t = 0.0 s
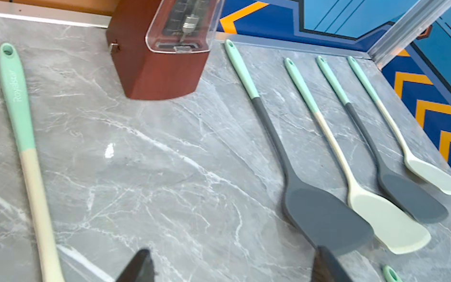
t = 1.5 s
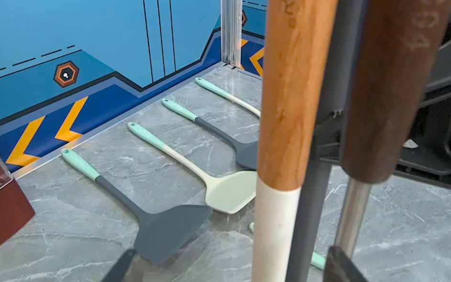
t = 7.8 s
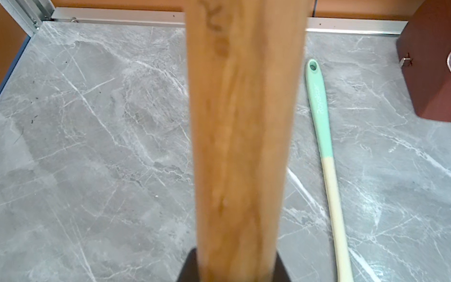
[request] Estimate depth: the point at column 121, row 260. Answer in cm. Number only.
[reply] 31.6
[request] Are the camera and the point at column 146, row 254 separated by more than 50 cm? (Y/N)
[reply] N
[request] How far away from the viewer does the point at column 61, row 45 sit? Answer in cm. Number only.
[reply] 42.1
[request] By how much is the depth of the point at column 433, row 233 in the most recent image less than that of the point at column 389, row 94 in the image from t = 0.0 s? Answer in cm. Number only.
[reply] 39.2
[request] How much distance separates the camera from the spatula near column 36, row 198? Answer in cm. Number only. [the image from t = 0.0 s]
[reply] 26.5
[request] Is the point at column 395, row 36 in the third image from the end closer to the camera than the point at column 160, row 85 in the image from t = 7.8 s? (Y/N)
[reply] N
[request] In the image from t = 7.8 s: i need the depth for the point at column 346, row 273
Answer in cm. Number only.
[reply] 28.6
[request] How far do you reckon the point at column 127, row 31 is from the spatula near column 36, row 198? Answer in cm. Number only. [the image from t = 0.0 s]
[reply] 17.5
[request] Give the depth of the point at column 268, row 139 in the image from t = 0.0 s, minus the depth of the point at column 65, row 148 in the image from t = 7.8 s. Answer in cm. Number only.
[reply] 7.0
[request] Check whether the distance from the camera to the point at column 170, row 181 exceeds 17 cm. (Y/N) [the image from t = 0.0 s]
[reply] Y
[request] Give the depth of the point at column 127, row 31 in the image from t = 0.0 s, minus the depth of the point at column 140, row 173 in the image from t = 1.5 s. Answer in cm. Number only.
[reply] -20.6
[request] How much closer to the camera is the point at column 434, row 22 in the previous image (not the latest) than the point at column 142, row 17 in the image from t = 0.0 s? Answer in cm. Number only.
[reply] 24.9
